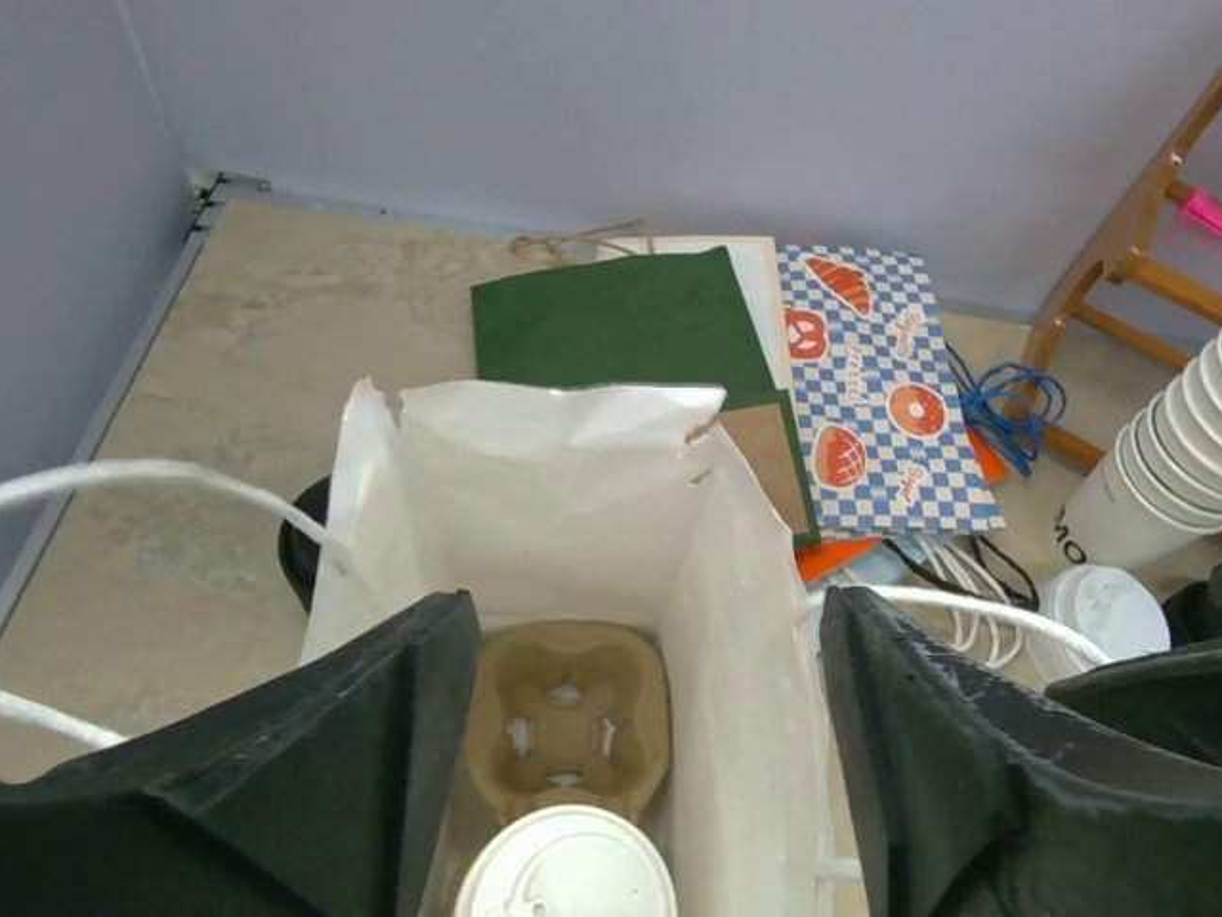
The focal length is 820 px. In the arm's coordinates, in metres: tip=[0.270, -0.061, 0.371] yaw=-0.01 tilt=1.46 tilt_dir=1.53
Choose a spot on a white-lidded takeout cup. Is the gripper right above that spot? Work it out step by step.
White-lidded takeout cup: pixel (568, 870)
Going straight down, the gripper lands at: (565, 851)
Gap right in the picture ≈ 0.001 m
Gap up in the picture ≈ -0.007 m
Picture right, in the arm's axes = (cos(yaw), sin(yaw)) = (cos(-0.01), sin(-0.01)) = (1.000, -0.010)
Picture up, in the arm's axes = (-sin(yaw), cos(yaw)) = (0.010, 1.000)
Move = gap right · picture right + gap up · picture up = 0.001 · (1.000, -0.010) + (-0.007) · (0.010, 1.000) = (0.001, -0.007) m
Goal = tip + move = (0.270, -0.061) + (0.001, -0.007) = (0.271, -0.068) m
Length of the move = √(0.001² + (-0.007)²) = 0.007 m
Lined up (within 0.02 m)? 0.007 < 0.02, so yes
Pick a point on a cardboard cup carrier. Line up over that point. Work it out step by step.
Cardboard cup carrier: pixel (568, 711)
Going straight down, the gripper lands at: (565, 851)
Gap right in the picture ≈ 0.000 m
Gap up in the picture ≈ 0.088 m
Picture right, in the arm's axes = (cos(yaw), sin(yaw)) = (cos(-0.01), sin(-0.01)) = (1.000, -0.010)
Picture up, in the arm's axes = (-sin(yaw), cos(yaw)) = (0.010, 1.000)
Move = gap right · picture right + gap up · picture up = 0.000 · (1.000, -0.010) + 0.088 · (0.010, 1.000) = (0.001, 0.088) m
Goal = tip + move = (0.270, -0.061) + (0.001, 0.088) = (0.271, 0.027) m
Length of the move = √(0.001² + 0.088²) = 0.088 m
Lined up already (within 0.02 m)? 0.088 ≥ 0.02, so no
